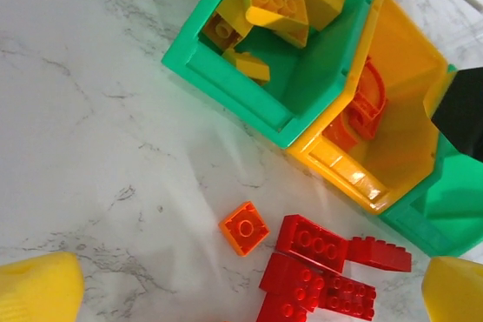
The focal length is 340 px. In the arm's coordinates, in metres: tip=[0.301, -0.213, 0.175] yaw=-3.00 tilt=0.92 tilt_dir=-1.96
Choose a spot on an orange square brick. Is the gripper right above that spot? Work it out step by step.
Orange square brick: pixel (245, 228)
Spot straight below the gripper: (118, 257)
Offset right in the picture ≈ 0.093 m
Offset up in the picture ≈ 0.023 m
Picture right, in the arm's axes = (cos(yaw), sin(yaw)) = (cos(-3.00), sin(-3.00)) = (-0.990, -0.141)
Picture up, in the arm's axes = (-sin(yaw), cos(yaw)) = (0.141, -0.990)
Move = offset right * picture right + offset up * picture up = 0.093 * (-0.990, -0.141) + 0.023 * (0.141, -0.990) = (-0.089, -0.036) m
New position = tip + move = (0.301, -0.213) + (-0.089, -0.036) = (0.212, -0.249) m
Distance to move = sqrt((-0.089)^2 + (-0.036)^2) = 0.096 m
Lined up (within 0.02 m)? 0.096 >= 0.02, so no
